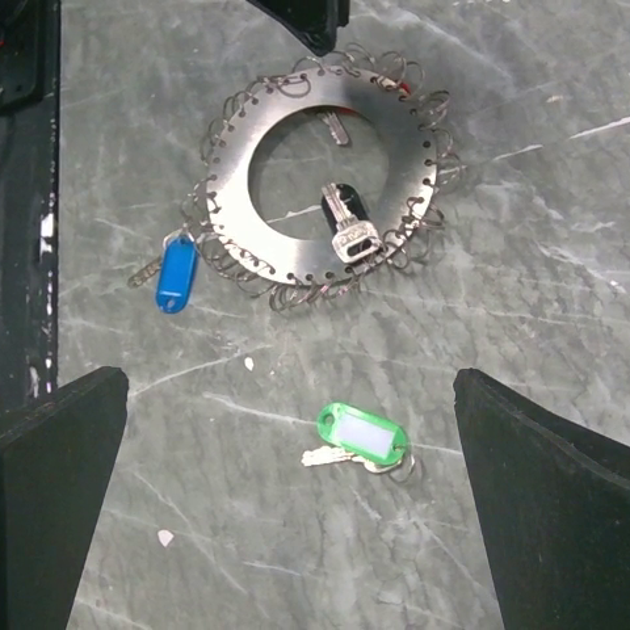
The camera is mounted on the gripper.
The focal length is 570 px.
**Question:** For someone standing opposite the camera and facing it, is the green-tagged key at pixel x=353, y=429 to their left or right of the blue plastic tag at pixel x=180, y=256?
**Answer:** Left

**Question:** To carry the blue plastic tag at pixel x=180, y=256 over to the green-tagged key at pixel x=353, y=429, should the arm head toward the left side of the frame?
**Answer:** No

